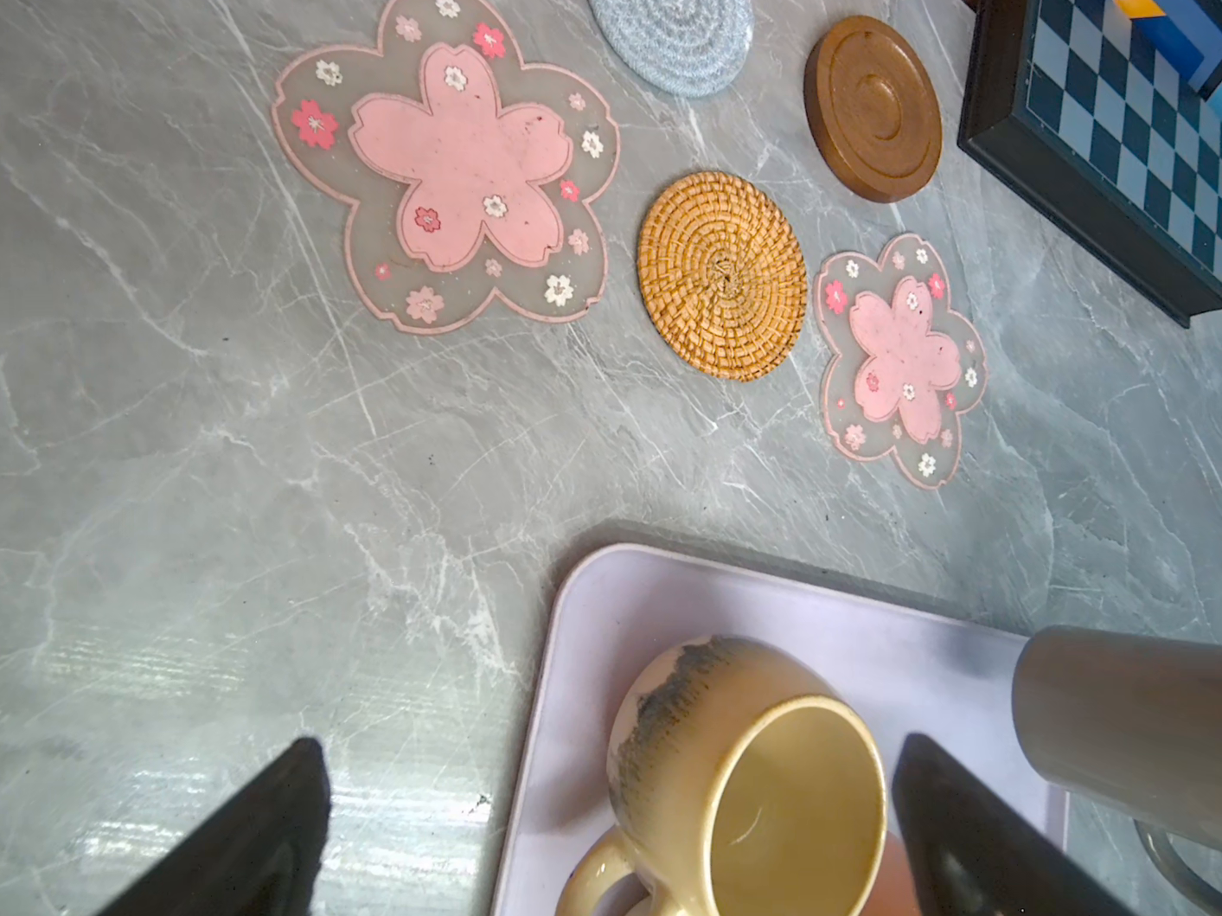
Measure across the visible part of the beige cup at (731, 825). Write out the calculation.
Actual size ≈ 10.2 cm
Endpoints: (609, 788), (876, 870)
Size in pixels = sqrt((876 - 609)^2 + (870 - 788)^2) = 279 px
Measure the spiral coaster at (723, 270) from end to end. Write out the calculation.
Actual size ≈ 10.6 cm
Endpoints: (722, 173), (722, 376)
Size in pixels = 376 - 173 = 203 px
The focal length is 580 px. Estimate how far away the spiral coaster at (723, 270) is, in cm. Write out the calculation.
Distance from the camera = focal length * actual size / size in pixels = 580 * 10.6 / 203 = 30.3 cm
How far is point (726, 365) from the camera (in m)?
0.310
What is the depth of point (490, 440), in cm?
26.1
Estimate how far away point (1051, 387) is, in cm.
43.5
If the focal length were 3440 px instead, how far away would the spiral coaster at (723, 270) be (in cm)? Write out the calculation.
Distance from the camera = focal length * actual size / size in pixels = 3440 * 10.6 / 203 = 179.6 cm
